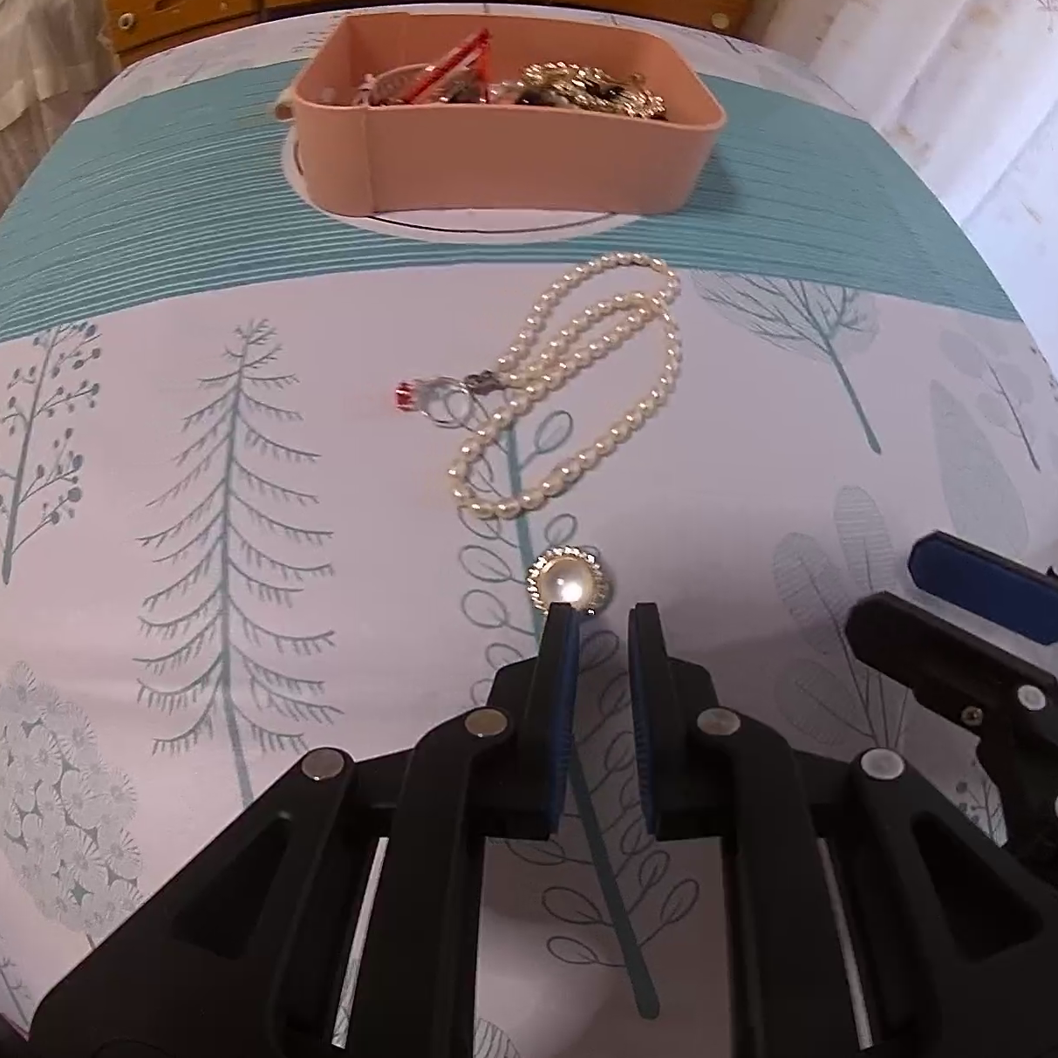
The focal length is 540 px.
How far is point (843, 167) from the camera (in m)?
0.292
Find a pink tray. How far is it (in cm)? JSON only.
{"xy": [393, 158], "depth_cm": 15.8}
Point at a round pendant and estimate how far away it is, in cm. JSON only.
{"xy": [568, 576], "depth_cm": 13.6}
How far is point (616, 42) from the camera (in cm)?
22.6
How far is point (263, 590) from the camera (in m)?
0.116
